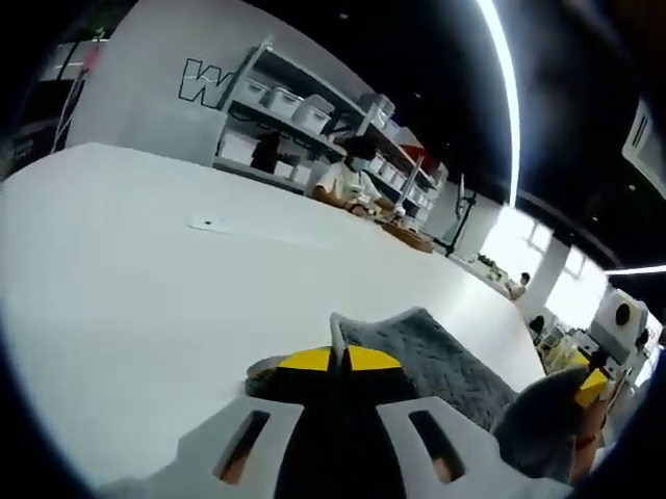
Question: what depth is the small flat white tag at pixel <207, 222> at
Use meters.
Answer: 0.291 m.

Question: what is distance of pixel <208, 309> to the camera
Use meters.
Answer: 0.149 m.

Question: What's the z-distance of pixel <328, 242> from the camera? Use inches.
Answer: 19.2 in.

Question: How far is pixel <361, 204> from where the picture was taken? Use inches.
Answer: 52.7 in.

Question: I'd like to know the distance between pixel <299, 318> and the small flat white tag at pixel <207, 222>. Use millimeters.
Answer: 213 mm.

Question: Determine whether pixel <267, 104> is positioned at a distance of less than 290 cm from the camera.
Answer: Yep.

